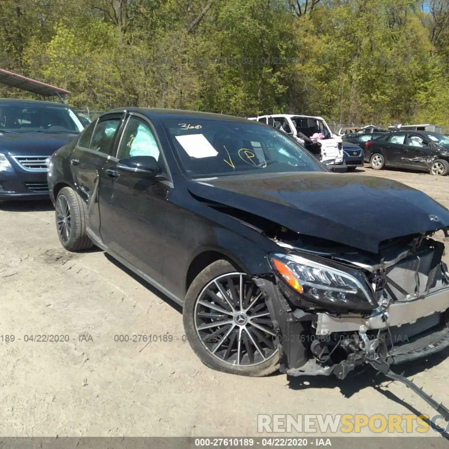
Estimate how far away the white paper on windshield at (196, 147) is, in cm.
361.5
